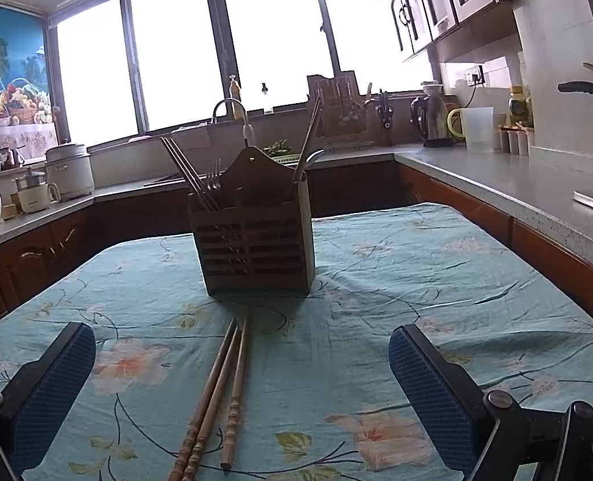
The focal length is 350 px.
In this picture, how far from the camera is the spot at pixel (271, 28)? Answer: Around 182.1 cm.
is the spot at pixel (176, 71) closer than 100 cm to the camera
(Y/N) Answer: N
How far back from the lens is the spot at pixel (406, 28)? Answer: Roughly 145.3 cm from the viewpoint.
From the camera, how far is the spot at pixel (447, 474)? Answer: Around 15.7 cm.
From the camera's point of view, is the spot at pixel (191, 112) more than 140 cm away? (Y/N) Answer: Y
